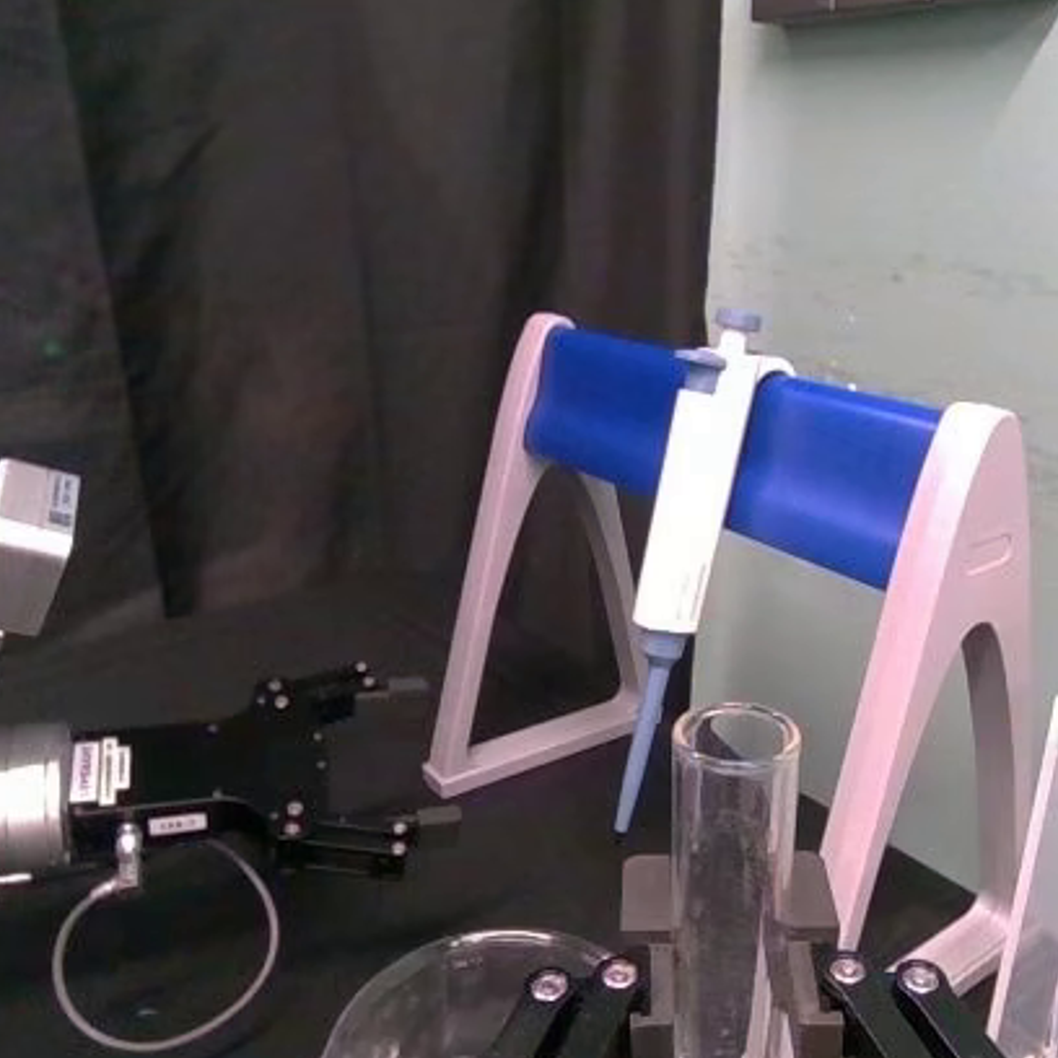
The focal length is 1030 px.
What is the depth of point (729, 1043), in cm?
14.6
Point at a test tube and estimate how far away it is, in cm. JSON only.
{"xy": [714, 818], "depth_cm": 13.9}
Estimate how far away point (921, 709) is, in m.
0.376
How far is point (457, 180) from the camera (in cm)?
83.6
